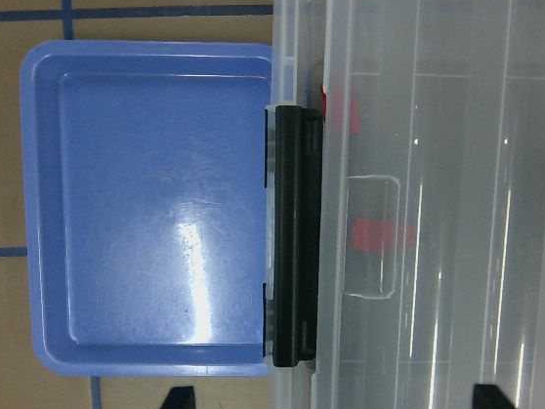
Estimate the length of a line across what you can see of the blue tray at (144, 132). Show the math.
Actual span ≈ 33.1 cm
Edges: (145, 42), (145, 374)
Apparent span = 374 - 42 = 332 px
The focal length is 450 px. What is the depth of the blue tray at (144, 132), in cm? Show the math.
Depth = focal length * actual span / apparent span = 450 * 33.1 / 332 = 44.9 cm
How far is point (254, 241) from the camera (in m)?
0.479
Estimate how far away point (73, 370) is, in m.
0.462
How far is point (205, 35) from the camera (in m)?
0.459
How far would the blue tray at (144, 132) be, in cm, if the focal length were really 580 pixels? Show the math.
Depth = focal length * actual span / apparent span = 580 * 33.1 / 332 = 57.8 cm
